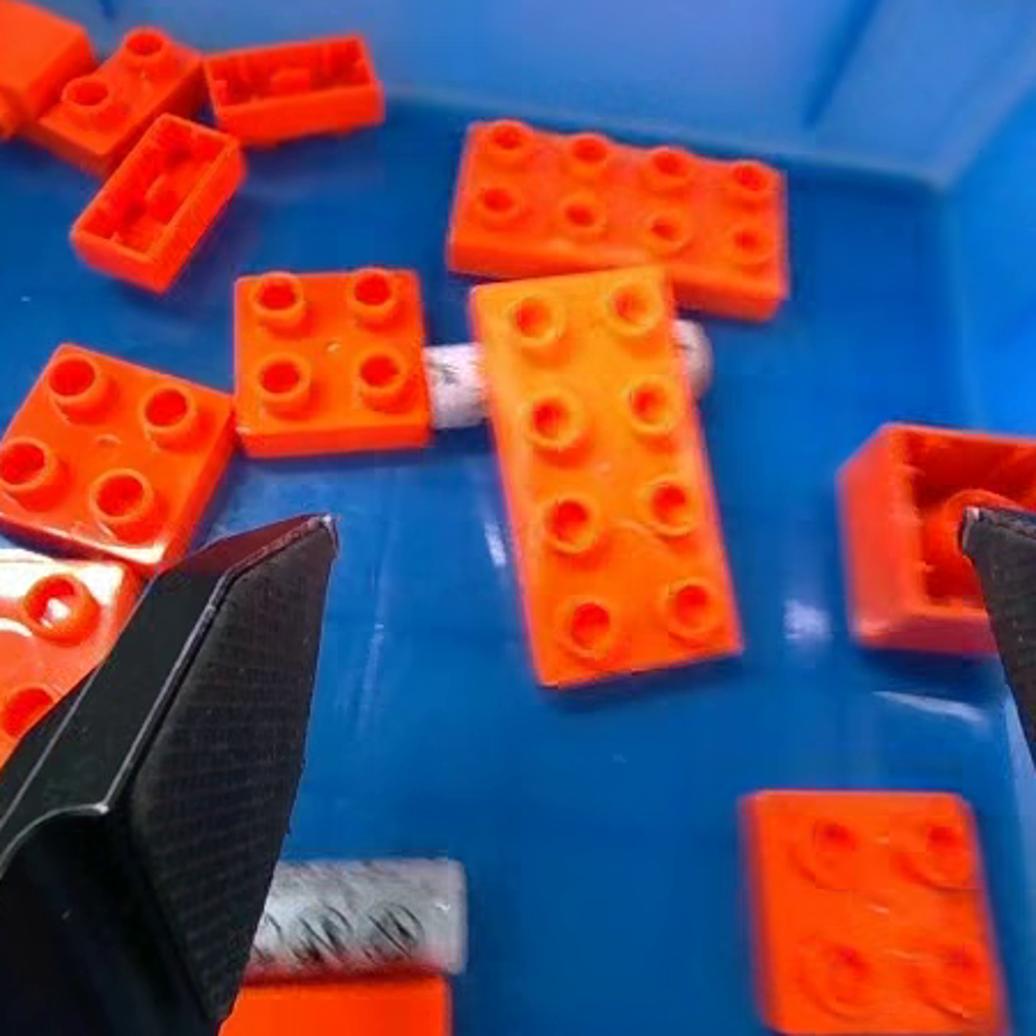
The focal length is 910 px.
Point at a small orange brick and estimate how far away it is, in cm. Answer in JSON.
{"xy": [329, 345], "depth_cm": 16.0}
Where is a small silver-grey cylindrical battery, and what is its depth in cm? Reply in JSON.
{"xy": [341, 915], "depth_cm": 12.1}
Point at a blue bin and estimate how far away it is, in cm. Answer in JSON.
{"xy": [1009, 127], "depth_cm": 17.9}
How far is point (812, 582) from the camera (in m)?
0.158
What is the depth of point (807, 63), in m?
0.181
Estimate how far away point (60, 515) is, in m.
0.141
